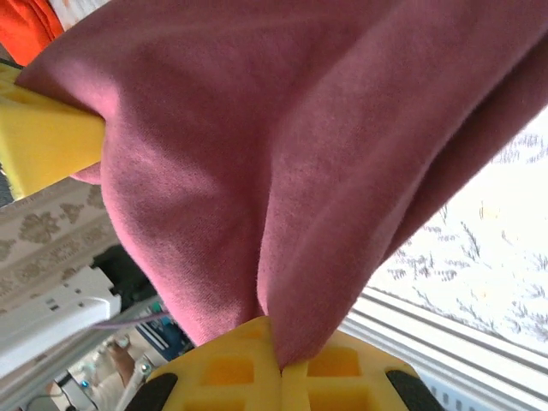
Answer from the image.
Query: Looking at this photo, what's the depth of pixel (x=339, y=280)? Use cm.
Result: Pixel (x=339, y=280) sits about 7.3 centimetres away.
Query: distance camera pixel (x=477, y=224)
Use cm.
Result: It's about 20.5 centimetres away.
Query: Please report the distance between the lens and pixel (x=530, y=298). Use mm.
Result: Roughly 206 millimetres.
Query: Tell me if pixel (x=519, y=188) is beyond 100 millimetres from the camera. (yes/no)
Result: Yes.
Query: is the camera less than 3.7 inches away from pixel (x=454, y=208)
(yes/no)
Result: No.
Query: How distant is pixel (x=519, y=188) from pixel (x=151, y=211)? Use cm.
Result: About 18.5 centimetres, straight-line.
